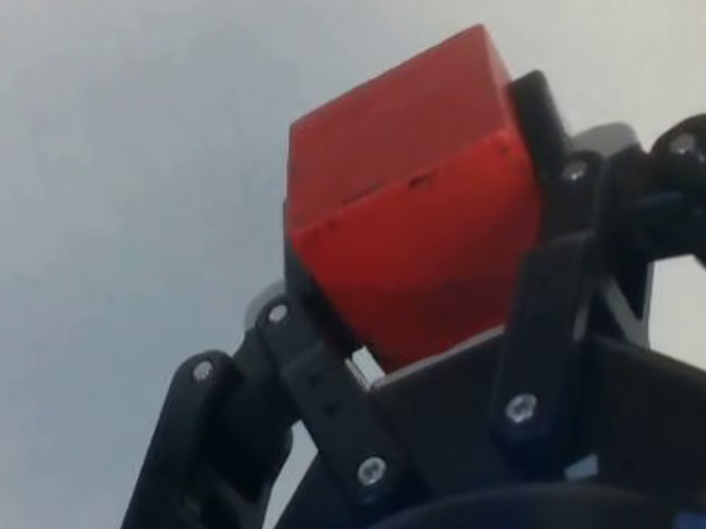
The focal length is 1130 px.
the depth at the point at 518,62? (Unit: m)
Its depth is about 0.423 metres.
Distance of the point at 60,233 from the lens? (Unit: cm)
It's roughly 48.3 centimetres from the lens.
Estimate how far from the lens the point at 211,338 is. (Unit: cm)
Looks like 51.3 centimetres.
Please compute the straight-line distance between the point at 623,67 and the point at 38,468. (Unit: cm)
~34.9 centimetres
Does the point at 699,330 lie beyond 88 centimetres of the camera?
no
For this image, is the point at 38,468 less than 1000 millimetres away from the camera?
yes
